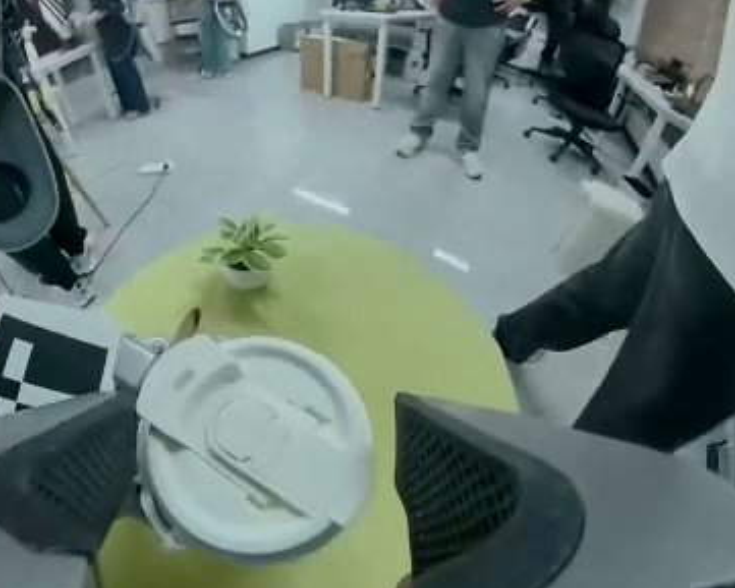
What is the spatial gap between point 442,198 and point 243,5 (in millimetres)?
3762

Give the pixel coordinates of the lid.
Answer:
(253, 438)

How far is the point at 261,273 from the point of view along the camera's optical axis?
35.0 centimetres

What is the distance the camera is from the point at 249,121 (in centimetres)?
196.8

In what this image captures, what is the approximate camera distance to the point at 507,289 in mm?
1402

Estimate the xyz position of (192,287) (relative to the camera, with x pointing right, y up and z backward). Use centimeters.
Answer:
(-22.0, 0.3, -34.6)

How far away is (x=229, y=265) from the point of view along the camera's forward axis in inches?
12.93

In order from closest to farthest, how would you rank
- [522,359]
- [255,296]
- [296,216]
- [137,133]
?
[255,296], [522,359], [296,216], [137,133]

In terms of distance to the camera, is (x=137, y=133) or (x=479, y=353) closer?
(x=479, y=353)

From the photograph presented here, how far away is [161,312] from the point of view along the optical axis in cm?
31.6

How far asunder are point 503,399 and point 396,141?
2.06m

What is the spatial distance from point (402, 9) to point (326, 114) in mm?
1524

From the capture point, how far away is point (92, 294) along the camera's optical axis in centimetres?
94.6

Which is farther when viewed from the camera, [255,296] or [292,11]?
[292,11]

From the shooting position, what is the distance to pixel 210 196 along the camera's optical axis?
1422 mm

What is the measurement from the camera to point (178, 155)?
5.241 feet

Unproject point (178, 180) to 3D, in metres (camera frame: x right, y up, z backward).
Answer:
(-1.075, 0.659, -1.450)

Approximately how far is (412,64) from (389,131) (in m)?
1.99
